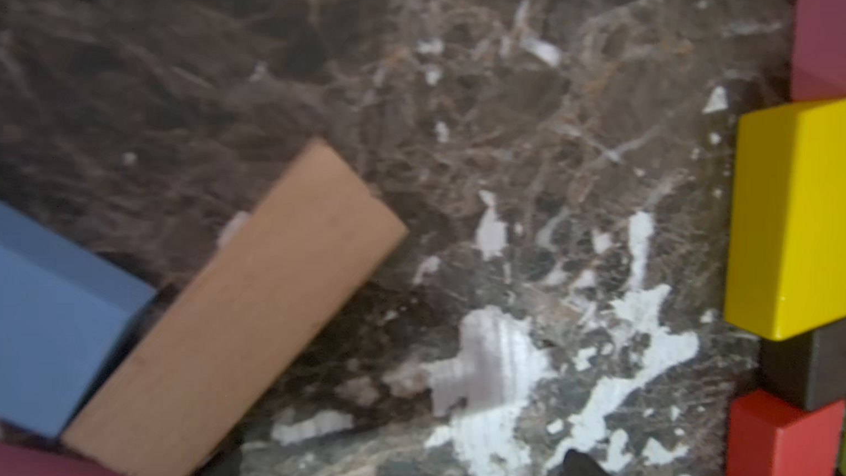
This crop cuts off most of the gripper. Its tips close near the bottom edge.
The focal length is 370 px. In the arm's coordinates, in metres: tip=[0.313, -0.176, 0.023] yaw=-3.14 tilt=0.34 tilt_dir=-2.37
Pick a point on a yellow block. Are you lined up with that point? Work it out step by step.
Yellow block: at (809, 147)
Spot straight below the gripper: (392, 447)
Error right in the image: about 0.100 m
Error up in the image: about 0.075 m
Image right, in the arm's axes = (cos(yaw), sin(yaw)) = (cos(-3.14), sin(-3.14)) = (-1.000, -0.002)
Image up, in the arm's axes = (-sin(yaw), cos(yaw)) = (0.002, -1.000)
Move = error right * image right + error up * image up = 0.100 * (-1.000, -0.002) + 0.075 * (0.002, -1.000) = (-0.100, -0.075) m
New position = tip + move = (0.313, -0.176) + (-0.100, -0.075) = (0.213, -0.251) m
Distance to move = sqrt((-0.100)^2 + (-0.075)^2) = 0.125 m
Lined up (within 0.02 m)? 0.125 >= 0.02, so no
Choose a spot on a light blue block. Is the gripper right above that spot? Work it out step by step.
Light blue block: at (6, 312)
Spot straight below the gripper: (392, 447)
Error right in the image: about -0.071 m
Error up in the image: about 0.049 m
Image right, in the arm's axes = (cos(yaw), sin(yaw)) = (cos(-3.14), sin(-3.14)) = (-1.000, -0.002)
Image up, in the arm's axes = (-sin(yaw), cos(yaw)) = (0.002, -1.000)
Move = error right * image right + error up * image up = -0.071 * (-1.000, -0.002) + 0.049 * (0.002, -1.000) = (0.071, -0.049) m
New position = tip + move = (0.313, -0.176) + (0.071, -0.049) = (0.384, -0.225) m
Distance to move = sqrt(0.071^2 + (-0.049)^2) = 0.086 m
Lined up (within 0.02 m)? 0.086 >= 0.02, so no
